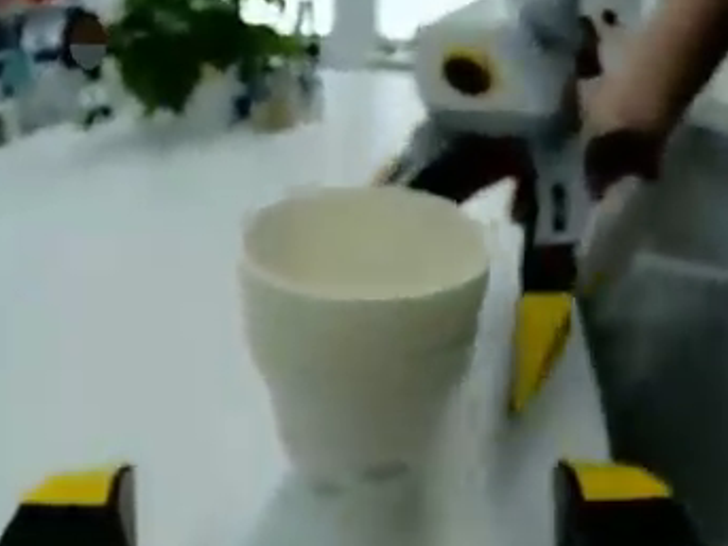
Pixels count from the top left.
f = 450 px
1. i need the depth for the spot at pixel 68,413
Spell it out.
Twenty centimetres
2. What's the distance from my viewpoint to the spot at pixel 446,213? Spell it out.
Fifteen centimetres
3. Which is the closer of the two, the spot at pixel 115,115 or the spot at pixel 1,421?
The spot at pixel 1,421
